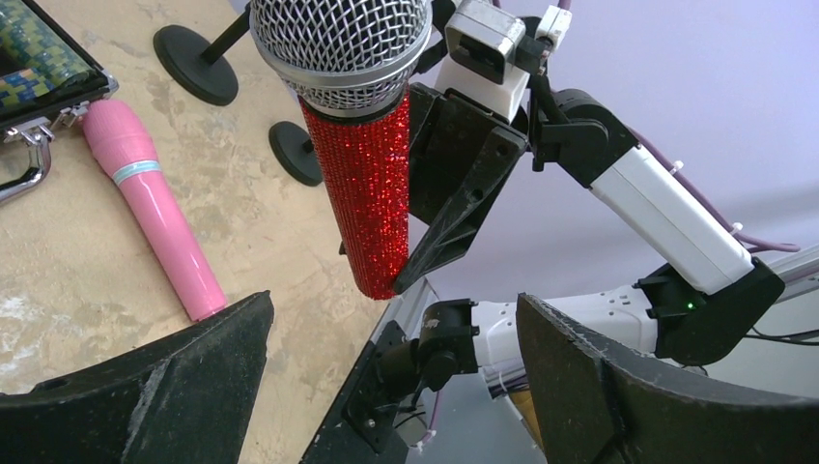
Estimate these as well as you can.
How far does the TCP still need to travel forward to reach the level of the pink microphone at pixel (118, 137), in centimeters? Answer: 20.7
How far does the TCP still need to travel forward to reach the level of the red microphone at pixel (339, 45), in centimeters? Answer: 2.4
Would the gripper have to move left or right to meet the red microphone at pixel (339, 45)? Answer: left
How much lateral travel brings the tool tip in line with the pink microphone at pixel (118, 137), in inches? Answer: left 9.4
